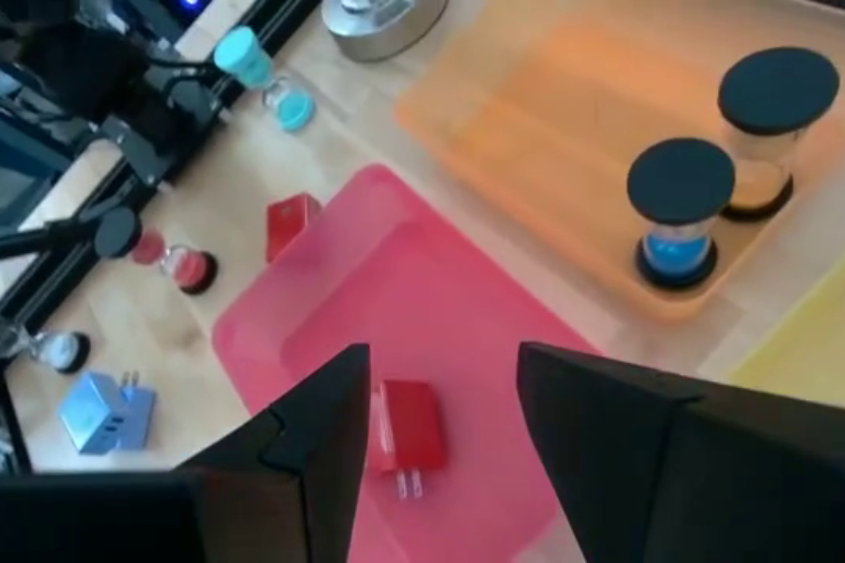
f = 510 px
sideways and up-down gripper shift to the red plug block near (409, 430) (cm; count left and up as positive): [+1, -14]
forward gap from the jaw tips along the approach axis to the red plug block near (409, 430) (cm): 17
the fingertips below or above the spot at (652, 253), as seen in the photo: below
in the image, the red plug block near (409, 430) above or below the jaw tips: below
